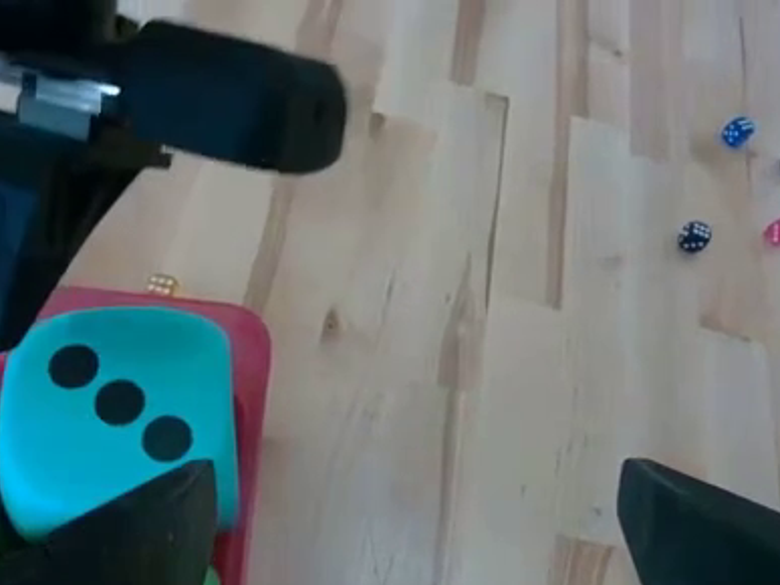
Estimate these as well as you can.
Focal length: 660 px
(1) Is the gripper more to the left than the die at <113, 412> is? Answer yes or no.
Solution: no
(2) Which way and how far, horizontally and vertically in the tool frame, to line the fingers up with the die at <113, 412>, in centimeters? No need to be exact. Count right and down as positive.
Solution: -10, 4
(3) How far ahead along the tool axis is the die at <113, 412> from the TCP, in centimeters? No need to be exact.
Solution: 11
